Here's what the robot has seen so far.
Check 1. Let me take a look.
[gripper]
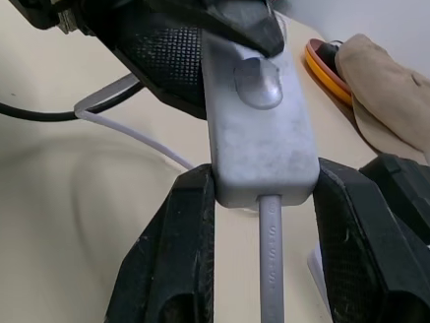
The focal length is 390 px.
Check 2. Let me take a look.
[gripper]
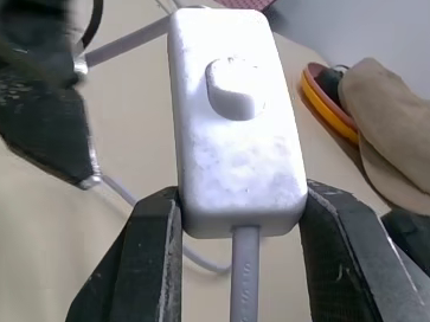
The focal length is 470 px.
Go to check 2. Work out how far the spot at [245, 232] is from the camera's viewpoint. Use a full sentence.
The picture puts the spot at [245, 232] at a depth of 3.6 inches.
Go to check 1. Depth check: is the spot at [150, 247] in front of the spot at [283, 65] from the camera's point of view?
Yes
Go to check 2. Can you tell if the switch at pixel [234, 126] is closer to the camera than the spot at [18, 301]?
Yes
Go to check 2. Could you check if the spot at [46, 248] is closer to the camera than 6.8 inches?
No
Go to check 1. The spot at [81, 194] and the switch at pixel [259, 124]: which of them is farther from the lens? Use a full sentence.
Of the two, the spot at [81, 194] and the switch at pixel [259, 124], the farther is the spot at [81, 194].
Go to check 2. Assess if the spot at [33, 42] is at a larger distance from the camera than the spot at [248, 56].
No
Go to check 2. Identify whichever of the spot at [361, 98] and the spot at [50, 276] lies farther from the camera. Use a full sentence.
Comparing the spot at [361, 98] with the spot at [50, 276], the object at greater depth is the spot at [361, 98].
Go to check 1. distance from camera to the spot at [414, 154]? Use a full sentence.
The distance between the lens and the spot at [414, 154] is 21.5 inches.
